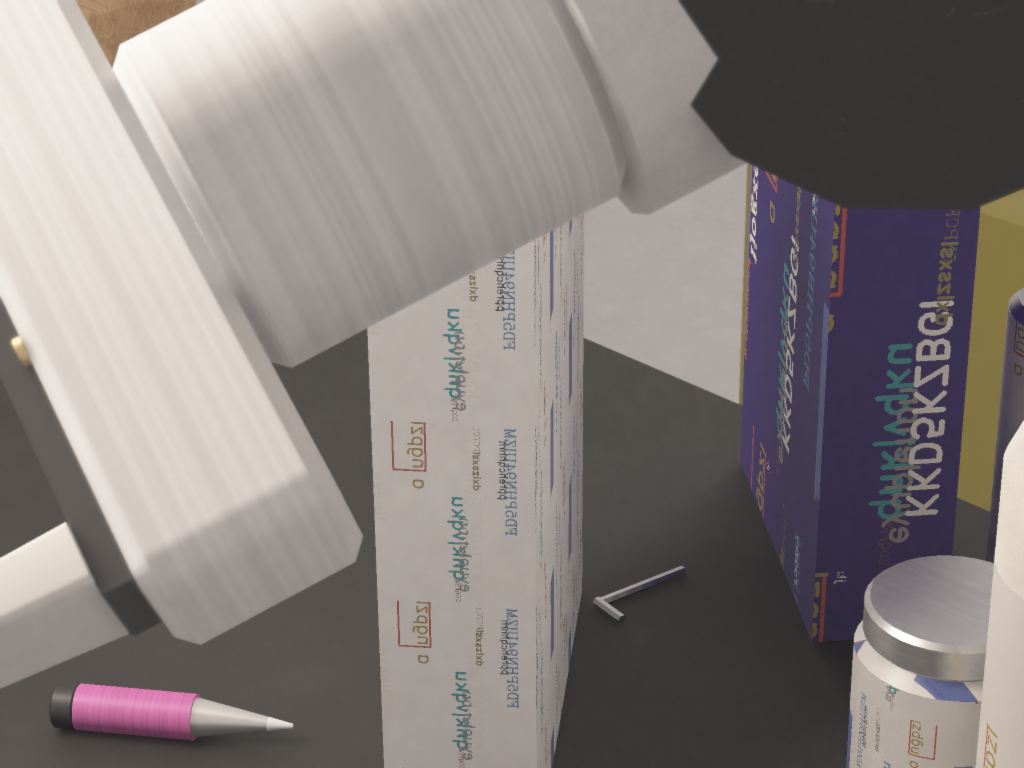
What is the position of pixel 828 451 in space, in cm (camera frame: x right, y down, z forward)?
(12.6, 2.7, 104.1)

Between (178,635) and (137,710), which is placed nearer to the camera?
(178,635)

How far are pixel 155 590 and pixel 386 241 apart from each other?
0.229 ft

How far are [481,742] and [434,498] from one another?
0.101 meters

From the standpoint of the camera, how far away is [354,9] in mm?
422

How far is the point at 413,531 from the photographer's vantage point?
89.8 centimetres

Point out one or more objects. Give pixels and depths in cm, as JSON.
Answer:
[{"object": "hex key", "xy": [633, 590], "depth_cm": 111.7}]

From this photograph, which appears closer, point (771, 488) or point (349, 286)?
point (349, 286)

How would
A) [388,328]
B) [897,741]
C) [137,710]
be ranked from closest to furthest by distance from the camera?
[388,328]
[897,741]
[137,710]

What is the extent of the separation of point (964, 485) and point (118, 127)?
5.931 feet

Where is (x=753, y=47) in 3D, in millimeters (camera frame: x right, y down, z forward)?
(39, -54, 422)

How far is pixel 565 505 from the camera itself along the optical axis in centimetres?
101.4

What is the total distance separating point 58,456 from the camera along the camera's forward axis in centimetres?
41.7

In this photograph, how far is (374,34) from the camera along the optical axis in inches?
16.54

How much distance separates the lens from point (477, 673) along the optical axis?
0.922 m

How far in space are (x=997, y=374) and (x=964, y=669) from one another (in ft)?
4.076

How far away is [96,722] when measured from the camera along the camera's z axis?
102.2cm

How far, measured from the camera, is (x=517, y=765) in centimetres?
93.9
